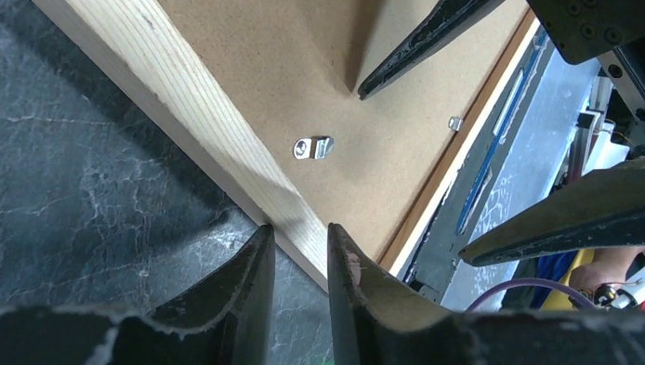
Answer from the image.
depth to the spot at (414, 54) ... 14 centimetres
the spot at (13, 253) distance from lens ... 9 centimetres
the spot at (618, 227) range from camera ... 13 centimetres
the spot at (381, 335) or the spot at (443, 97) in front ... The spot at (381, 335)
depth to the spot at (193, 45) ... 10 centimetres
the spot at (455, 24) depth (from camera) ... 13 centimetres
